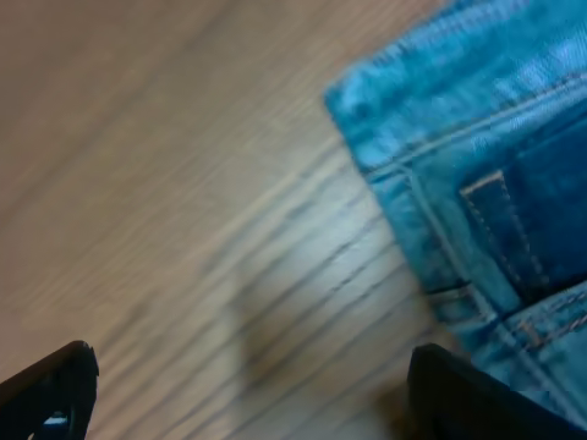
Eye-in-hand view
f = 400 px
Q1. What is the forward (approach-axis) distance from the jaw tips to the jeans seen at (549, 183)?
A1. About 4.4 centimetres.

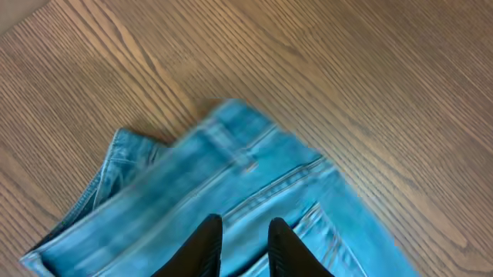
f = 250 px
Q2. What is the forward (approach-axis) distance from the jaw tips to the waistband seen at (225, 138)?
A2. About 14.8 centimetres.

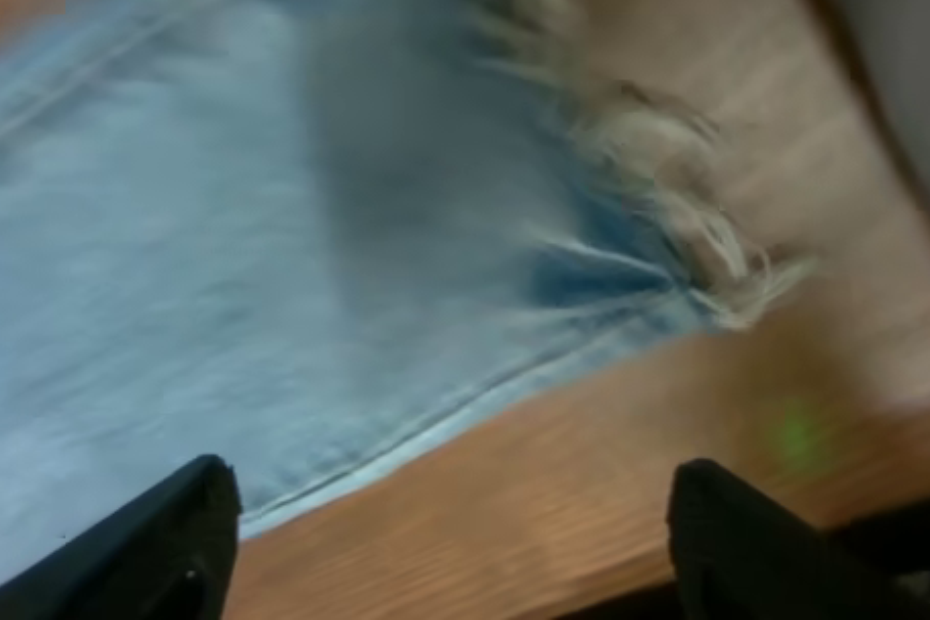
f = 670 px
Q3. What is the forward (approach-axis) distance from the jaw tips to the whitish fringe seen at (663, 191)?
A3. About 6.5 centimetres.

